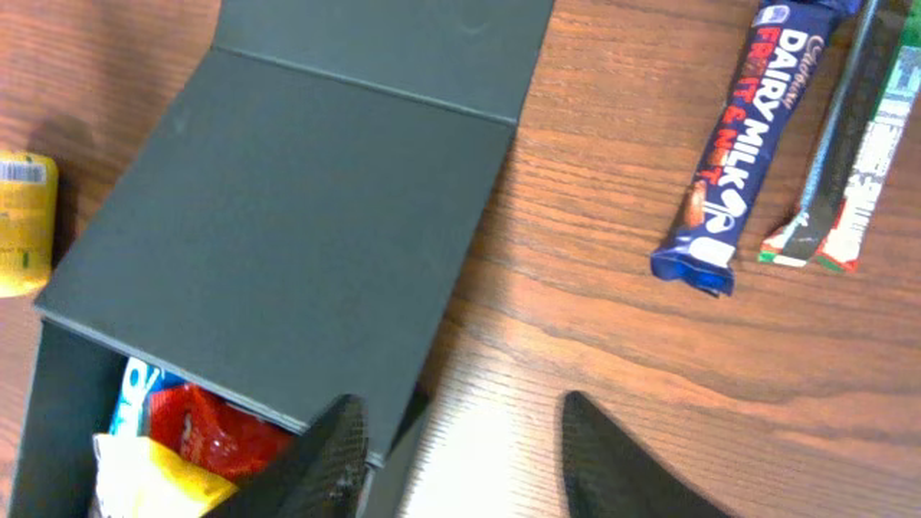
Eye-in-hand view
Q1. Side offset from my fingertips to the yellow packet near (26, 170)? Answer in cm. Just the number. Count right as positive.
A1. -27.5

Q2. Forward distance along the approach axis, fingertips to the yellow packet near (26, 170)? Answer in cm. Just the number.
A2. 21.7

